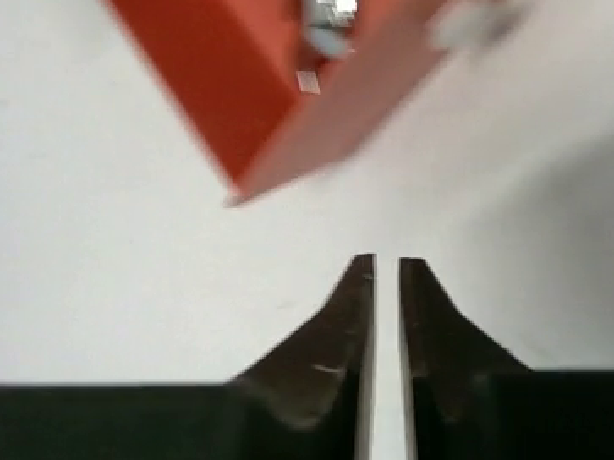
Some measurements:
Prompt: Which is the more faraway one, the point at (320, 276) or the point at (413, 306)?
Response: The point at (320, 276).

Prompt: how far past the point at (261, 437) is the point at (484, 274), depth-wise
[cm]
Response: Roughly 19.9 cm.

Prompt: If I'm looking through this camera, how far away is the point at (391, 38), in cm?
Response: Roughly 18.4 cm.

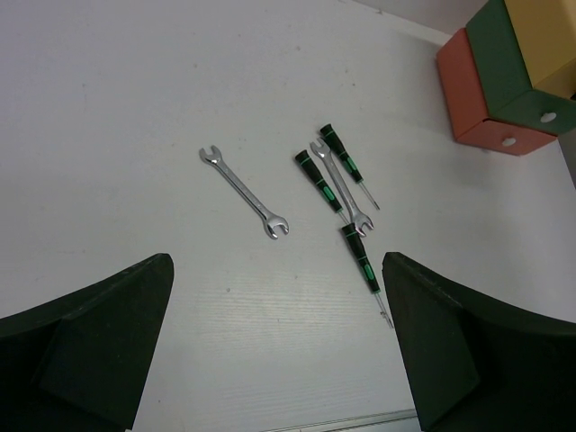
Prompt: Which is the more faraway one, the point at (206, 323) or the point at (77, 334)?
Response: The point at (206, 323).

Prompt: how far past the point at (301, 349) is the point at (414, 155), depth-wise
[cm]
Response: Roughly 16.9 cm.

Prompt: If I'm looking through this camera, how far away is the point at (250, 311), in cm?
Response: Roughly 38.7 cm.

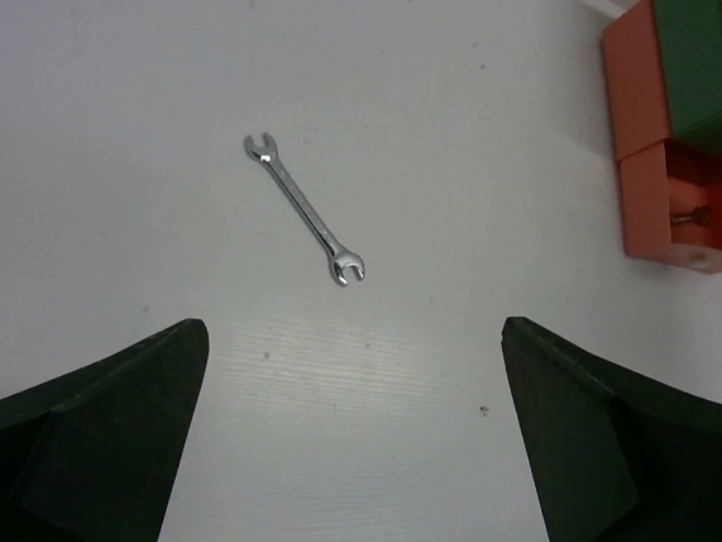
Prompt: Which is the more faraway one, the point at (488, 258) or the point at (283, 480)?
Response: The point at (488, 258).

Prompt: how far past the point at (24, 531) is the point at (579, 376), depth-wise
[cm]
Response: Roughly 2.1 cm.

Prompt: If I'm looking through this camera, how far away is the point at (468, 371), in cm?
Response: Roughly 42.3 cm.

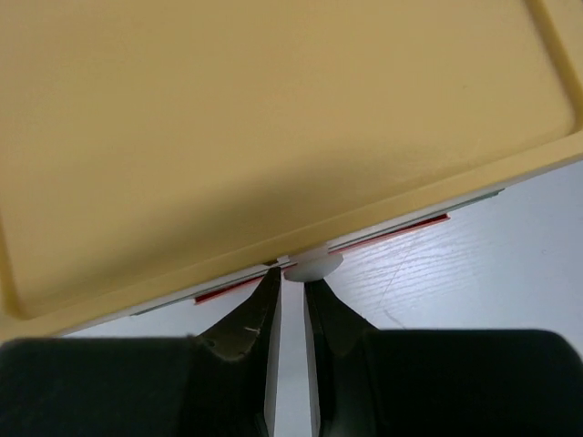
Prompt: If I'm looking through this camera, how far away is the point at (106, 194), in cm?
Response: Roughly 10.3 cm.

